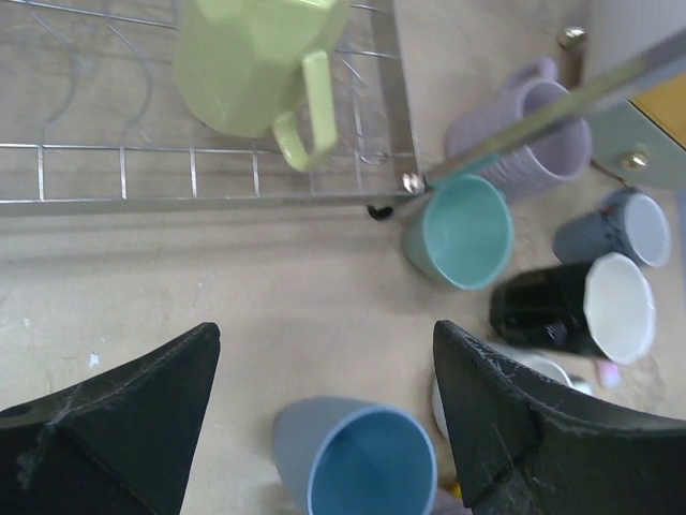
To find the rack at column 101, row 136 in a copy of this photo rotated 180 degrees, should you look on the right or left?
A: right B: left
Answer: A
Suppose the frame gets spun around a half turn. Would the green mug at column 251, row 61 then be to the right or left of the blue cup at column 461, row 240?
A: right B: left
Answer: A
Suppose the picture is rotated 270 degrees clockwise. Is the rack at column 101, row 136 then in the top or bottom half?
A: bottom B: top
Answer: A
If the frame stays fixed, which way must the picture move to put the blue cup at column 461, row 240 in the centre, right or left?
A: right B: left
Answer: B
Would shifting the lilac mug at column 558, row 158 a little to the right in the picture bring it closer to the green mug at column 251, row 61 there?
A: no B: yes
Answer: A
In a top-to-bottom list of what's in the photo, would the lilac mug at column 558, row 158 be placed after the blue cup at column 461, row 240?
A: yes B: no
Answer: B
